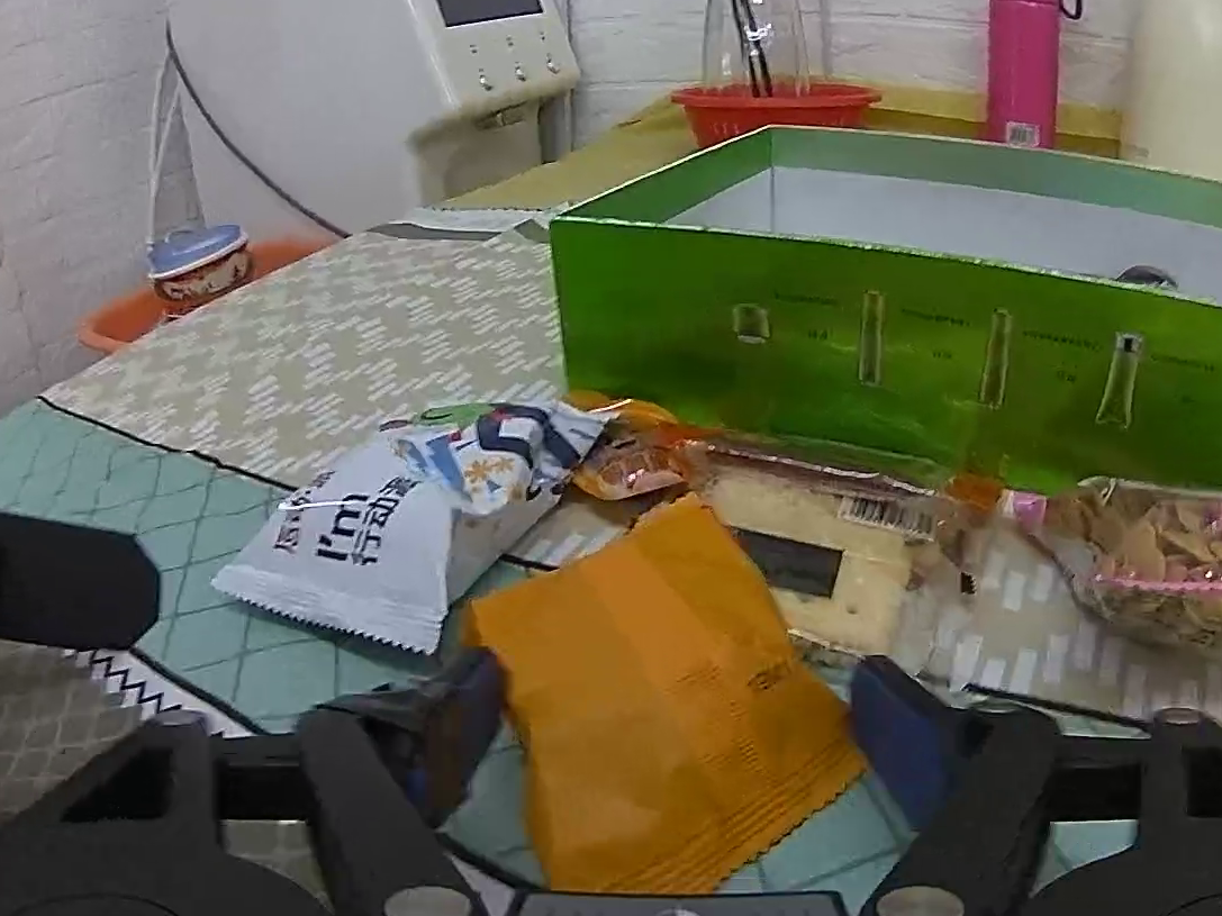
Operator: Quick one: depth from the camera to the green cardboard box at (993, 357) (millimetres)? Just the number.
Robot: 221
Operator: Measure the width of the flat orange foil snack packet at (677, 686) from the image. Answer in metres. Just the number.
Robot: 0.056
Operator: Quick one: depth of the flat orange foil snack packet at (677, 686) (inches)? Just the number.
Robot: 5.8
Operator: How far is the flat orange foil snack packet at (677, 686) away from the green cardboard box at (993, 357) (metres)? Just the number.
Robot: 0.133
